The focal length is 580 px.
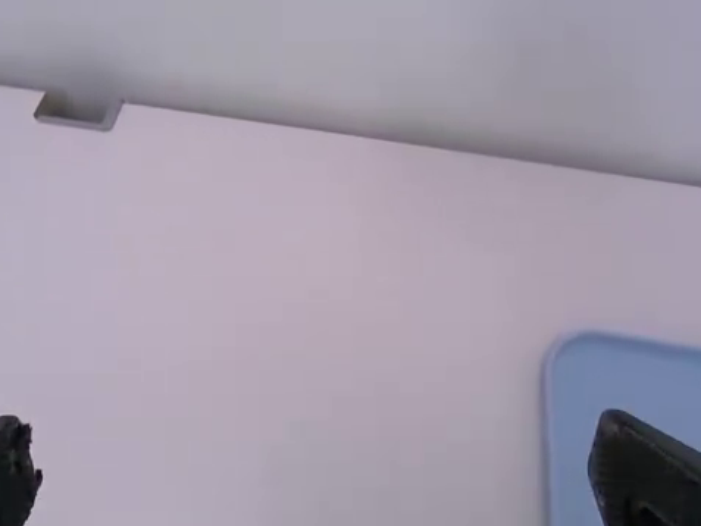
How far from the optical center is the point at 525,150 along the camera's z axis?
0.471 m

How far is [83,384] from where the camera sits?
336mm

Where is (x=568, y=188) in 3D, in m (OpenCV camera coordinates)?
(0.163, -0.056, 0.443)

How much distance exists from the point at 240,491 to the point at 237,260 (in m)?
0.145

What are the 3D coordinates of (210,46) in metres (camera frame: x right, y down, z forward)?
(-0.105, -0.163, 0.418)

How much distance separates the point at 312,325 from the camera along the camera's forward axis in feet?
1.211

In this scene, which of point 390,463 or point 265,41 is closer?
point 390,463

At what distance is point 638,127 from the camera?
0.438 m

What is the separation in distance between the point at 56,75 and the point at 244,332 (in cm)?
28.6

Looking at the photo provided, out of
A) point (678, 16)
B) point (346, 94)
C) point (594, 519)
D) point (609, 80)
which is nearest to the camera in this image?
point (594, 519)

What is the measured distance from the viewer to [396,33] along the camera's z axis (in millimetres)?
393

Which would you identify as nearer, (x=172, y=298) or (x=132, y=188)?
(x=172, y=298)

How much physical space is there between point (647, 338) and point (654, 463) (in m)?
0.331

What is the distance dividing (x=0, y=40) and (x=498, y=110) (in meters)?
0.398

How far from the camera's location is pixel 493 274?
15.78 inches

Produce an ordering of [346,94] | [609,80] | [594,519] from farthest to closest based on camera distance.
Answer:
[346,94] > [609,80] > [594,519]

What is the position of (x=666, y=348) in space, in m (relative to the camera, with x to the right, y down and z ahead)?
(0.199, 0.054, 0.381)

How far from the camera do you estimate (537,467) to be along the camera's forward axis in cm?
34.2

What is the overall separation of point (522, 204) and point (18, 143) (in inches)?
14.99

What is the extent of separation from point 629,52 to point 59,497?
44.1cm

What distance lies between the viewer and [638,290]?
0.405 m

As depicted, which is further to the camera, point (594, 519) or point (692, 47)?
point (692, 47)

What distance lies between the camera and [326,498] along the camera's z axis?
321 millimetres
